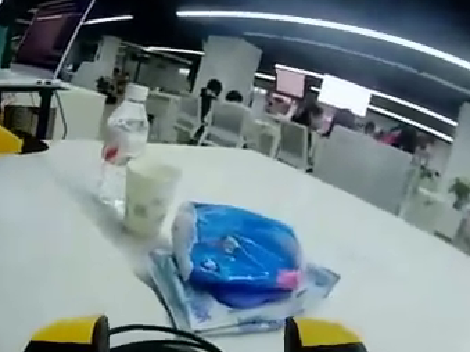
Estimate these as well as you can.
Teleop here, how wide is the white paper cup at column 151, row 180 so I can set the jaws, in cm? 5.5 cm
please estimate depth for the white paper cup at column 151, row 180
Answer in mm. 332 mm
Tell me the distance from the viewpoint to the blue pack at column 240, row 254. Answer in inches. 11.8 in
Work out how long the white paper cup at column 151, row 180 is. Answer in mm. 99 mm
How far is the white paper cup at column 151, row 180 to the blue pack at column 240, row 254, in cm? 12.8 cm
